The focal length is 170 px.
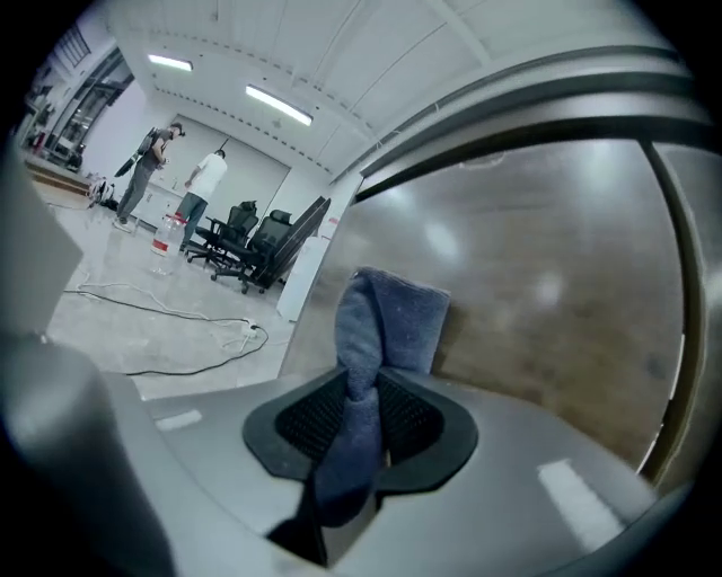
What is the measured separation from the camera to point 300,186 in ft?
10.01

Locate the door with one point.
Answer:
[543,303]

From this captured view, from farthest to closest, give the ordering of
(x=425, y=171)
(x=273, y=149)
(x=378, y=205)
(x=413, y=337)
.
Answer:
(x=273, y=149) > (x=378, y=205) > (x=425, y=171) > (x=413, y=337)

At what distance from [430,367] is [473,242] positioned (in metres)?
0.08

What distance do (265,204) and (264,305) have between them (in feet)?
8.35

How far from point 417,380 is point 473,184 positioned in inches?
5.59

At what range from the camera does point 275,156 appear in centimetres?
266.2

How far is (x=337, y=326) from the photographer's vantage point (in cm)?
11.2

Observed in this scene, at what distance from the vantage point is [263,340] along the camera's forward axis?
898mm

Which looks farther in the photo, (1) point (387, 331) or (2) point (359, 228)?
(2) point (359, 228)

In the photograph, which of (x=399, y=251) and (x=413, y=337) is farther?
(x=399, y=251)

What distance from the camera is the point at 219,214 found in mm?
2487

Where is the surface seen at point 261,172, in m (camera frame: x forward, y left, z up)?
(2.680, 2.127, 2.306)

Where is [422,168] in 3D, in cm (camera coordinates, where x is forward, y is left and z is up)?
(16.8, -6.4, 13.9)

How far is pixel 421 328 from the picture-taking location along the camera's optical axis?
0.329 feet

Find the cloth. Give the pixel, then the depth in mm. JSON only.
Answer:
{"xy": [388, 320], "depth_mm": 105}

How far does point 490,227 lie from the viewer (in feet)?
0.28

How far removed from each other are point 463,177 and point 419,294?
4.19 inches

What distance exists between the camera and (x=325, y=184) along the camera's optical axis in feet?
10.75
